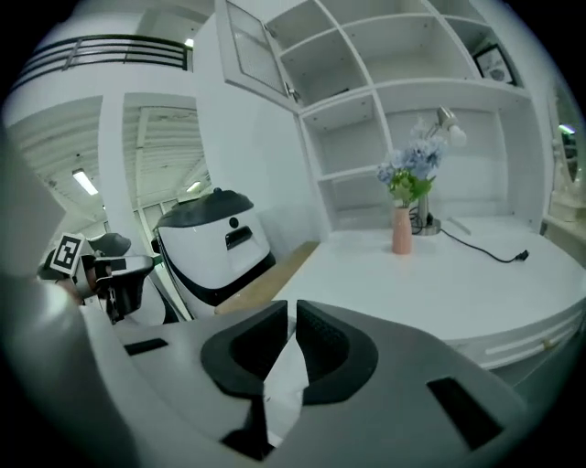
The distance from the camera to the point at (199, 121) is 106.3 cm.
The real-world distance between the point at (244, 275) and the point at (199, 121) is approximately 164.7 cm.
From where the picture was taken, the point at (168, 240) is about 50.2 cm away.
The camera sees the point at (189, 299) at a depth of 56.0 cm.
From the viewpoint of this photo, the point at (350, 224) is 67.0 cm away.
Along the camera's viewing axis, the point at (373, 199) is 61.1 cm out.
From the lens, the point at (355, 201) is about 65.9 cm away.
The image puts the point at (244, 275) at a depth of 64.3 cm.
